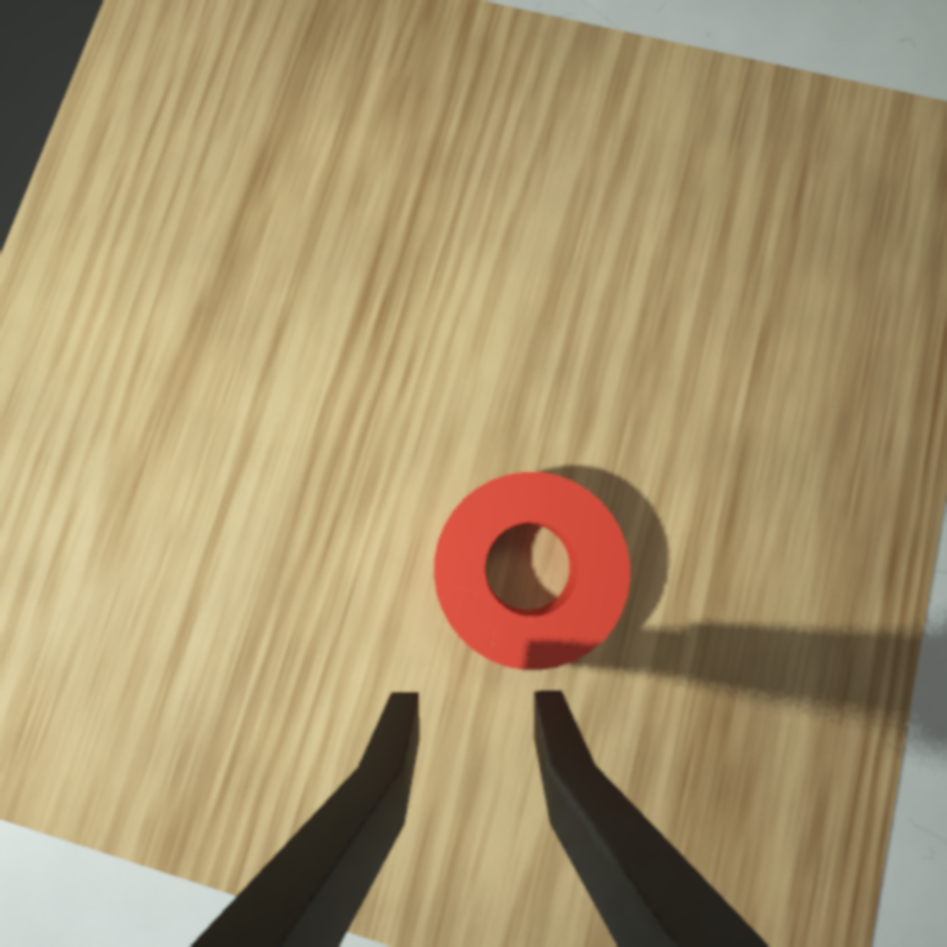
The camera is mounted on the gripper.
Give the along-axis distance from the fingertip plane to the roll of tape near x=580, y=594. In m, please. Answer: 0.042 m
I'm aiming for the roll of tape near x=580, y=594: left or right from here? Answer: Right
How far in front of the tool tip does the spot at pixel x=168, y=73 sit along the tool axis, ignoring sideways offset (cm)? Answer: 11.2 cm
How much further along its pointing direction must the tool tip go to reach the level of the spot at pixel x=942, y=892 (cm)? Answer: 3.8 cm
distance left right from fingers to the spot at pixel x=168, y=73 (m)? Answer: Left 0.134 m
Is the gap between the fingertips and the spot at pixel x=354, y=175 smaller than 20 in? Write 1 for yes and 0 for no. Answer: 1
